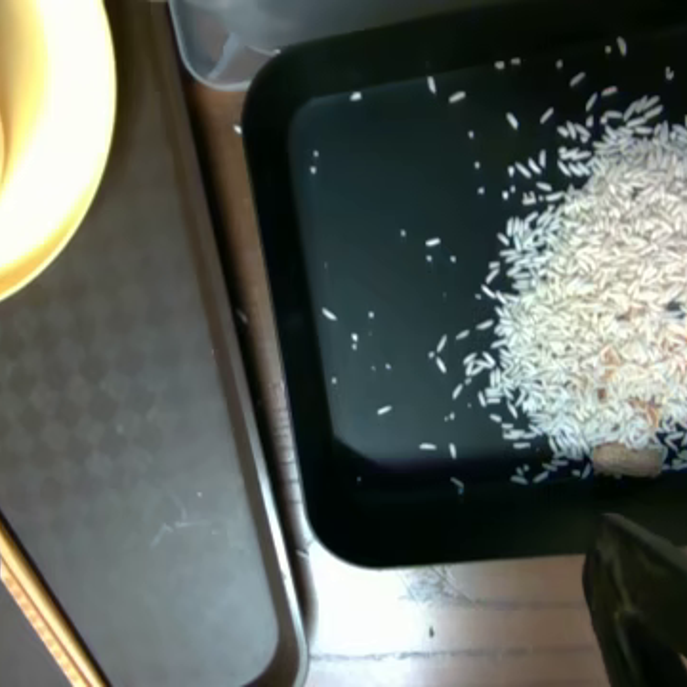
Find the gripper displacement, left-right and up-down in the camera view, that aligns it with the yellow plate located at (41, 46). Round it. Left by 10 cm, up by 8 cm
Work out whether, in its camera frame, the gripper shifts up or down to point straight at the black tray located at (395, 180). Up
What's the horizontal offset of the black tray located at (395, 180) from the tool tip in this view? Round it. Right by 4 cm
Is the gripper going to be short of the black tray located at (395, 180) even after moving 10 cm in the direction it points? Yes
